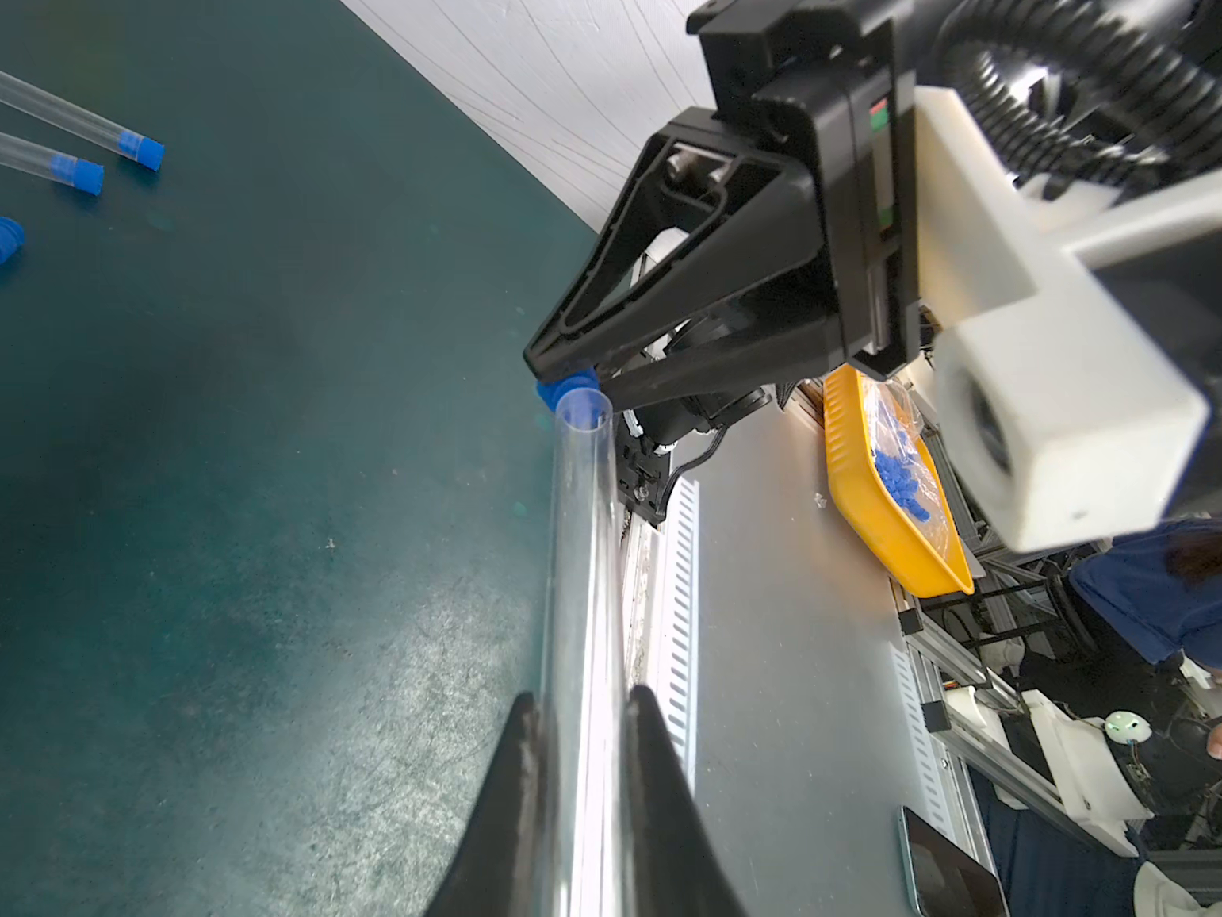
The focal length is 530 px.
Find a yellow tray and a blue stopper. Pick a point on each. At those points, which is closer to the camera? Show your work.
Yellow tray: pixel (928, 574), depth ≈ 70.4 cm
Blue stopper: pixel (584, 379), depth ≈ 15.3 cm
Compare the depths: 15.3 < 70.4
Closer: blue stopper
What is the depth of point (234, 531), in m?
0.271
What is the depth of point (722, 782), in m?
0.388
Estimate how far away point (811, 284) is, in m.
0.145
